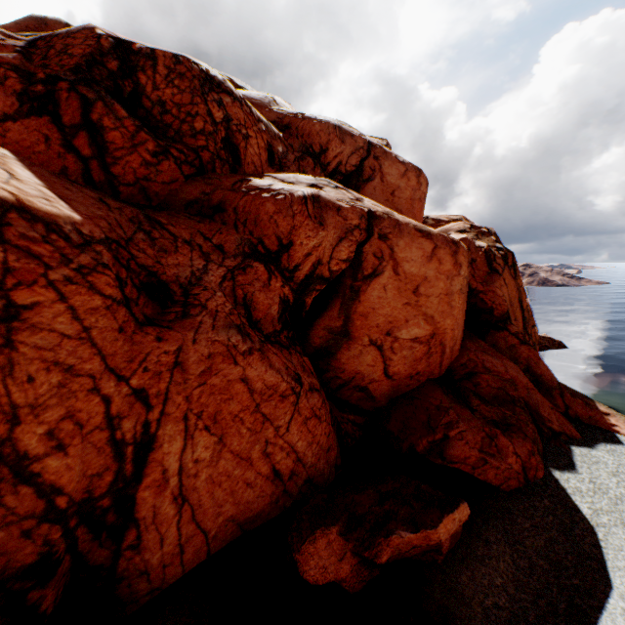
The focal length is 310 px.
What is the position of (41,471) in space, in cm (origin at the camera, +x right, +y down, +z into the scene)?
(-601, 352, 693)

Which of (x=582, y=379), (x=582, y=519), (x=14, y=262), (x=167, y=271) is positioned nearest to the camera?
(x=14, y=262)

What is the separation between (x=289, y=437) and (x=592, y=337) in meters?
54.7

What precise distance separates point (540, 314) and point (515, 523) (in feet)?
220

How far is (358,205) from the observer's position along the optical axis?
17359 millimetres

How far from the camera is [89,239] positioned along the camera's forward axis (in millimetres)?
8086

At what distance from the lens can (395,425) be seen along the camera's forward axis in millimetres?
16203

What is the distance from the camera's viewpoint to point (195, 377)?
10016 millimetres

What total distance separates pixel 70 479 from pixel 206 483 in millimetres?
3842

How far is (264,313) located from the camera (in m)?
13.3

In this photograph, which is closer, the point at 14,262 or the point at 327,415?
the point at 14,262

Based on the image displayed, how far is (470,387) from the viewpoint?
59.1ft

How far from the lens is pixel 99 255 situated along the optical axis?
26.7 feet

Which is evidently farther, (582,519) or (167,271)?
(582,519)

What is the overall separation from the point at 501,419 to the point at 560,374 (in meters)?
23.1

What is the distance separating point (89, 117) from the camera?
12.8 m

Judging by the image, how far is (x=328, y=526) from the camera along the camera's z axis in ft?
30.0

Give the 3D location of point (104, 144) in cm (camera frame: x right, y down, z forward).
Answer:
(-884, -714, 1325)

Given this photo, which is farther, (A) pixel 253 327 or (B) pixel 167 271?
(A) pixel 253 327

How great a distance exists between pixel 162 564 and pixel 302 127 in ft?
93.2

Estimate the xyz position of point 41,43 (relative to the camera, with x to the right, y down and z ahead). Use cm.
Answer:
(-1190, -1182, 1373)

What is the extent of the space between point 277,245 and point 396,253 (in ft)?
23.8

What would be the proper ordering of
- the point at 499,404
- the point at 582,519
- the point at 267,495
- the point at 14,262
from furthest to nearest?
the point at 499,404, the point at 582,519, the point at 267,495, the point at 14,262
